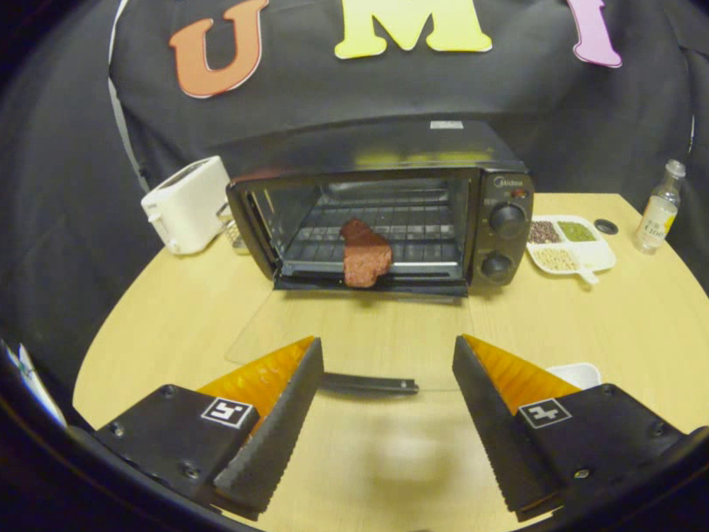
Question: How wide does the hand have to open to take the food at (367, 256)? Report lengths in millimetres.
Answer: About 59 mm.

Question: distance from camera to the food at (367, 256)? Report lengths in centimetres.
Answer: About 33.2 cm.

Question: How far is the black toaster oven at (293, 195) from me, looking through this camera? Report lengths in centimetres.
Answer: About 40.1 cm.

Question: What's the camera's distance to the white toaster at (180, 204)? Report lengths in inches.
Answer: About 16.9 in.

